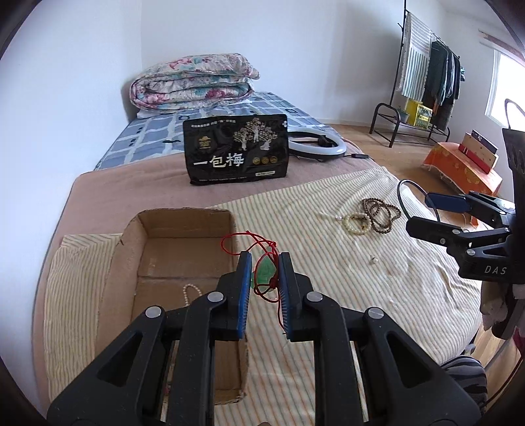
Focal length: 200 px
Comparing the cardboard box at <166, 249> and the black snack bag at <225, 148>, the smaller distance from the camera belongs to the cardboard box.
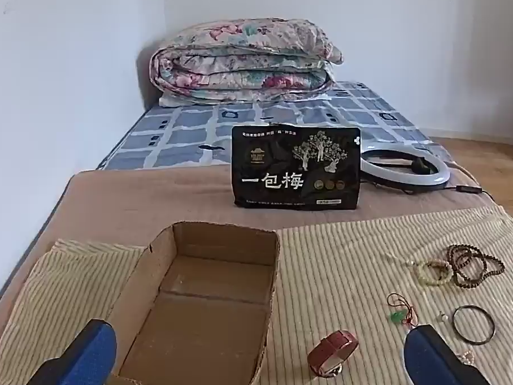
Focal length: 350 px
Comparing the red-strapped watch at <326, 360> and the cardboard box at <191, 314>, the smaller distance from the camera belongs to the red-strapped watch.
